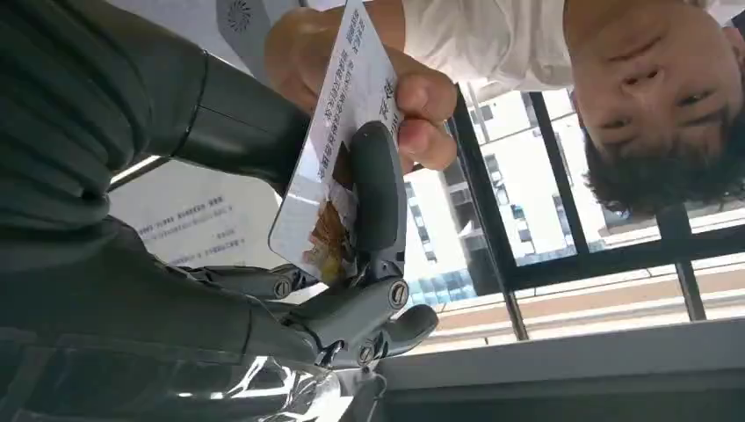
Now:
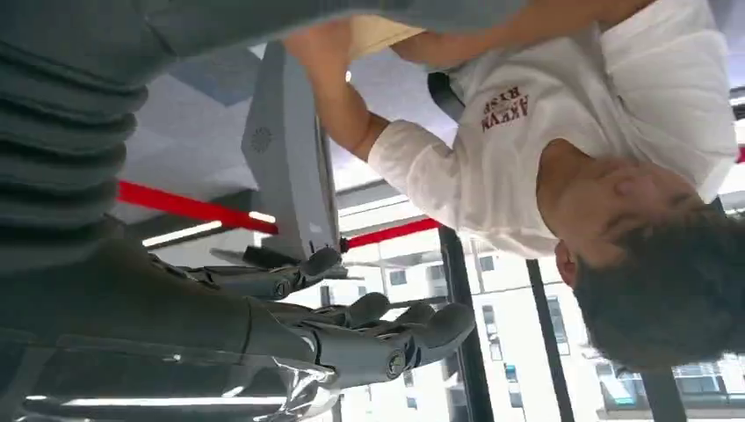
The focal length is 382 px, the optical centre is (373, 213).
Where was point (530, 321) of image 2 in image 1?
[533, 162]
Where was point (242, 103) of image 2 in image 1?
out of view
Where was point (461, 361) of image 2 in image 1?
[471, 211]
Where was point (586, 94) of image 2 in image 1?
out of view
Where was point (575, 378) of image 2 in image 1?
[579, 206]
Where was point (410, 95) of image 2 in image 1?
out of view
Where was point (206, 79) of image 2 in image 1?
out of view
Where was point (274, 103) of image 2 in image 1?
out of view
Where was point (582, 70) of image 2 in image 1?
out of view
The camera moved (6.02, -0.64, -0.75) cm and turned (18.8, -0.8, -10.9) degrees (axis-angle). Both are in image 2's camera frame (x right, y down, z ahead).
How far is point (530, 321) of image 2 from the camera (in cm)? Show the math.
In image 1: (533, 162)
Lens distortion: small
Without the rotation = (533, 162) rotated by (-18.8, 0.8, 10.9) degrees = (538, 321)
Disparity in x = 538 - 530 = 8 px, too small to triangulate
Depth: about 278.9 cm
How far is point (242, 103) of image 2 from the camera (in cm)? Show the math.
In image 1: out of view, so can't triangulate
Depth: about 193.6 cm
